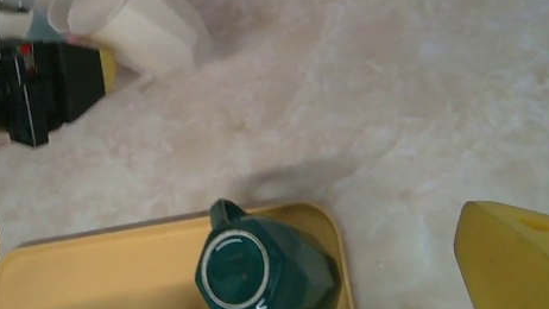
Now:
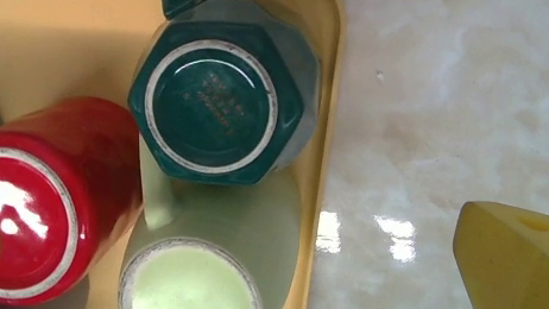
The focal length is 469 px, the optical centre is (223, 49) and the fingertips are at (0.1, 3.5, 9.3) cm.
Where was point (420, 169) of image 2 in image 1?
out of view
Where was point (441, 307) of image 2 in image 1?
out of view
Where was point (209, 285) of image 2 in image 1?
out of view
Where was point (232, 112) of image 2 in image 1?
[247, 269]
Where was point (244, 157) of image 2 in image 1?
[256, 292]
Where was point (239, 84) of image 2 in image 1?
[247, 252]
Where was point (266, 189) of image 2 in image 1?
out of view
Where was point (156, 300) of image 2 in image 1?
out of view
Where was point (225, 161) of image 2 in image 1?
[247, 298]
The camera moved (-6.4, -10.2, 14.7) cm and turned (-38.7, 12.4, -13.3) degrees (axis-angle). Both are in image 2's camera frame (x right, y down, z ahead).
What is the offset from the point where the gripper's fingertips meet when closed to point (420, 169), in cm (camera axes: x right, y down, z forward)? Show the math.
Match in image 1: out of view, so can't triangulate
Estimated depth ≈ 26.2 cm
Right of the camera = (x - centre x) · depth / focal length = (420 - 223) · 26.2 / 469 = 11.0 cm
Down from the camera = (y - centre y) · depth / focal length = (169 - 49) · 26.2 / 469 = 6.7 cm
Offset = (right, down, depth) - fingertips = (11.0, 6.7, 26.2) - (0.1, 3.5, 9.3) = (10.9, 3.2, 16.9) cm
Between the fingers? no
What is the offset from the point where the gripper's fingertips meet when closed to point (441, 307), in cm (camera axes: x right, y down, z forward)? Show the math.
Match in image 1: out of view, so can't triangulate
Estimated depth ≈ 26.4 cm
Right of the camera ≈ 12.4 cm
Down from the camera ≈ 14.7 cm
Offset = (right, down, depth) - fingertips = (12.4, 14.7, 26.4) - (0.1, 3.5, 9.3) = (12.3, 11.2, 17.1) cm
Between the fingers? no
